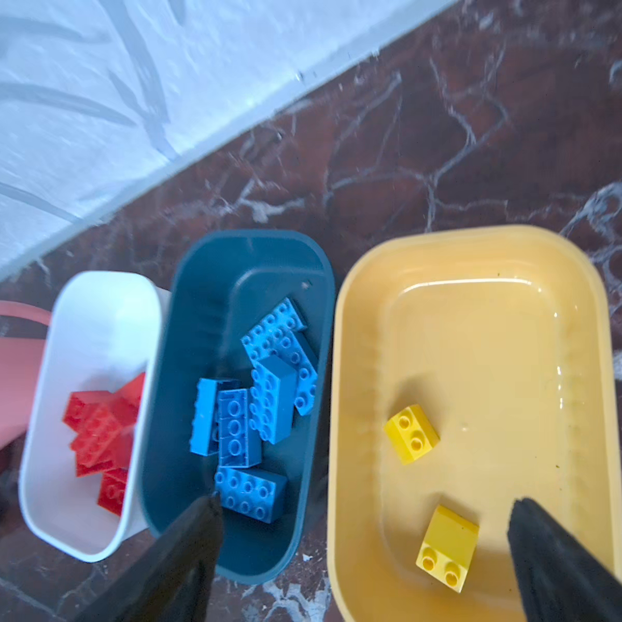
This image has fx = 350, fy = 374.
1. Left or right: which way does the blue studded rectangular brick at (x=250, y=491) travel to reach the yellow tub at (x=471, y=316) in this shot?
Right.
2. The blue lego at (x=274, y=377) doesn't move. Which direction in the frame, up or down, does the teal container at (x=240, y=270) have to travel to reach it?
Down.
3. Please state how far the yellow tub at (x=471, y=316) has to travel left/right, up/down and forward/back, in directions relative to the camera, to get to the teal container at (x=240, y=270).
Left: 0.209 meters / up: 0.043 meters / forward: 0.080 meters.
4. For the blue lego at (x=274, y=377), the stationary target, which direction must the yellow tub at (x=471, y=316) be moved horizontally in the image?
Left.
5. Judging by the image, which way, down or up, should the blue studded rectangular brick at (x=250, y=491) go to reach the teal container at (x=240, y=270)?
Up.
